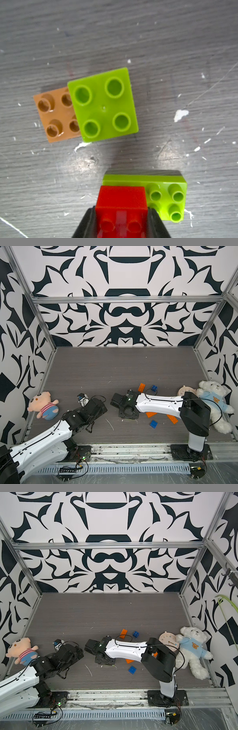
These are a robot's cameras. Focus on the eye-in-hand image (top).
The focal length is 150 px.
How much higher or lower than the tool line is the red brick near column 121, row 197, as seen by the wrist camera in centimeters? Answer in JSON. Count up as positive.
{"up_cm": 1.0}
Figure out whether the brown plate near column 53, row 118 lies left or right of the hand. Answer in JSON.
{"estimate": "left"}
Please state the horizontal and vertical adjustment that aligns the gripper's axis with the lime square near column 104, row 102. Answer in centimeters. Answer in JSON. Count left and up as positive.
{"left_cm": 1.2, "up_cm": 6.7}
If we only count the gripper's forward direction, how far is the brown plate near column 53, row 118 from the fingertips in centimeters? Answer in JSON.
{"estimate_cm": 2.8}
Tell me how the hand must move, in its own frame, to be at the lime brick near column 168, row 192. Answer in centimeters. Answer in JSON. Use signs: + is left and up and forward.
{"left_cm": -3.0, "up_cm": 0.3, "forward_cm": 1.5}
